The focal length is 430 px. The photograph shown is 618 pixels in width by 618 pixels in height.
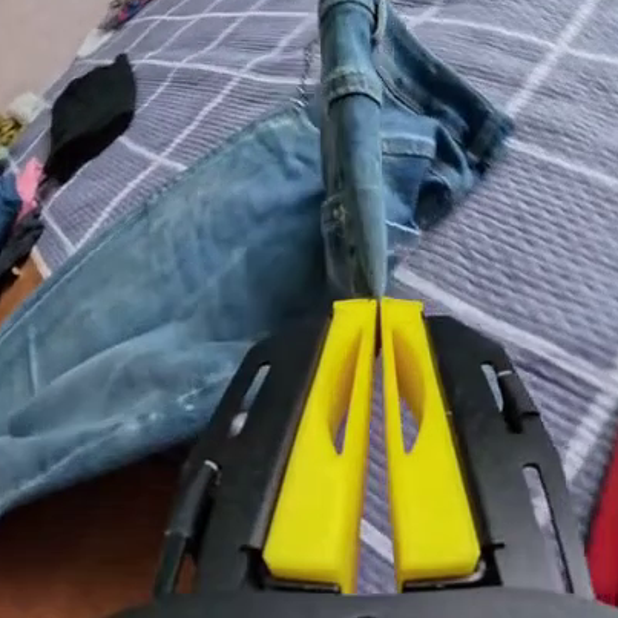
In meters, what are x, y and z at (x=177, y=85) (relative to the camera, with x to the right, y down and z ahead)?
(-0.270, -0.426, 0.765)

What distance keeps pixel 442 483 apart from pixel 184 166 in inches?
24.74

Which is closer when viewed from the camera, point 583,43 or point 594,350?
point 594,350

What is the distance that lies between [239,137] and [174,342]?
300 millimetres

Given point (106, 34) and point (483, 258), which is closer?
point (483, 258)

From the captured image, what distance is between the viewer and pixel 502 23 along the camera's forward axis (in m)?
0.49

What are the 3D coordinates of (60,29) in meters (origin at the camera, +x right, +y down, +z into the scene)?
(-0.929, -0.962, 1.236)

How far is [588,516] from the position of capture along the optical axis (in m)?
0.23

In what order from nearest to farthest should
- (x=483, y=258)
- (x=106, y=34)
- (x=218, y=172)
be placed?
1. (x=483, y=258)
2. (x=218, y=172)
3. (x=106, y=34)

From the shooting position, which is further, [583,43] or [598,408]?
[583,43]

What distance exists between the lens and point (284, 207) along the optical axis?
18.51 inches

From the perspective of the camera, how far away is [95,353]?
51.4 cm

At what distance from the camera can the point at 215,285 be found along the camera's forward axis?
0.47 metres

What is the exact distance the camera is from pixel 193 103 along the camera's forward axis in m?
0.69

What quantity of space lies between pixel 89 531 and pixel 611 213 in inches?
25.07

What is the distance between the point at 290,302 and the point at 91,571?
1.222 feet

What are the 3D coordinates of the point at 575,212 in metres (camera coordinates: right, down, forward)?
(0.247, -0.094, 0.344)

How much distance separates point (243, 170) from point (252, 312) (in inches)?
8.12

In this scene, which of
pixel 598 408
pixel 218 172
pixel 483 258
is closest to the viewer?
pixel 598 408

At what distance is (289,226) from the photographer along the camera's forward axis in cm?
45.5

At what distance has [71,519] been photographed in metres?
0.44

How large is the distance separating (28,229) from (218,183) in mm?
435

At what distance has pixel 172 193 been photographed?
0.58 m
